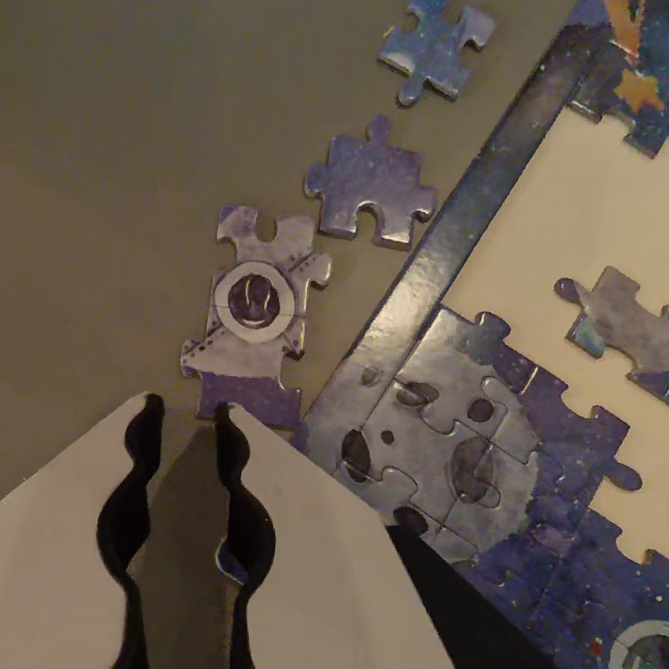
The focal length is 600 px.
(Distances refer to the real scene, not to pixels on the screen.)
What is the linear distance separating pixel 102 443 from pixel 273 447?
0.033m

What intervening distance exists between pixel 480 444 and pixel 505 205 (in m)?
0.074

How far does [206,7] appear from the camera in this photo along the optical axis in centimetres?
20.3

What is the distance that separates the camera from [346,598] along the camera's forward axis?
0.260 ft

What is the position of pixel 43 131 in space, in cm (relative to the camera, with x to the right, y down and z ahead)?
(-8.4, -5.6, 17.3)

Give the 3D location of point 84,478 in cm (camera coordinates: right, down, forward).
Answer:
(-4.4, 2.4, 9.6)

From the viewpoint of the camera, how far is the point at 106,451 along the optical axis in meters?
0.104

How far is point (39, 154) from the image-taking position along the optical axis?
0.556 ft

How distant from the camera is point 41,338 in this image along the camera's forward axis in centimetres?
15.0

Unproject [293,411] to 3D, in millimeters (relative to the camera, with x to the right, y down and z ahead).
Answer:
(-12, 21, 163)

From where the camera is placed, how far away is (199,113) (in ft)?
0.621

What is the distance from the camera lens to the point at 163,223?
17.3 cm

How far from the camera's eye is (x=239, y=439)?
118 millimetres

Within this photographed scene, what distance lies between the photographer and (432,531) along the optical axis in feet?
0.528
